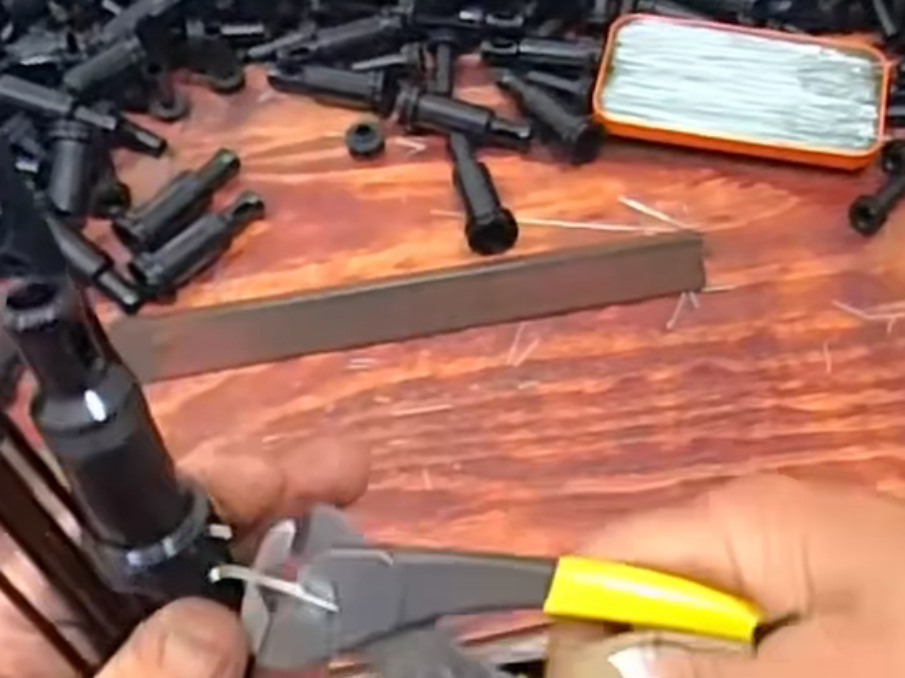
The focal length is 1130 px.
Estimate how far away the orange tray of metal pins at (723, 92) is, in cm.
58.0
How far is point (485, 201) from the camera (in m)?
0.537
